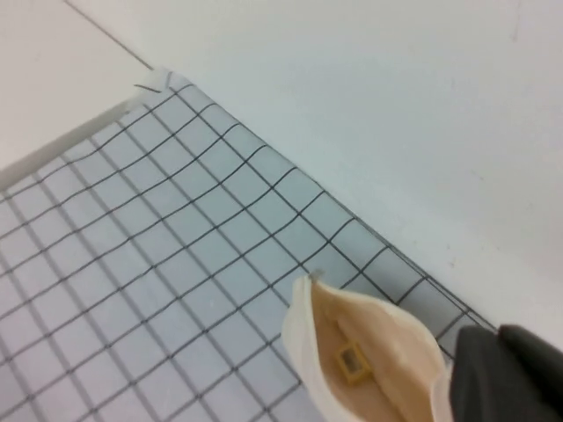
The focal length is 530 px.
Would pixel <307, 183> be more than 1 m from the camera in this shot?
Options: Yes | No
No
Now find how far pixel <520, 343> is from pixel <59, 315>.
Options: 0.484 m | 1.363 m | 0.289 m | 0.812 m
0.484 m
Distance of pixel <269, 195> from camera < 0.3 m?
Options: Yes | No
No
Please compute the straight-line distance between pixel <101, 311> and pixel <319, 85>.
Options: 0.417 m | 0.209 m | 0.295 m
0.295 m
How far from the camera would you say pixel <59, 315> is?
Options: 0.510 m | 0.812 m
0.510 m
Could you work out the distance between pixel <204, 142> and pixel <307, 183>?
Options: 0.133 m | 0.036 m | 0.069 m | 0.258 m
0.133 m
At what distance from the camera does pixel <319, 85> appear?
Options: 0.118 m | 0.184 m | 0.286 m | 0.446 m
0.446 m
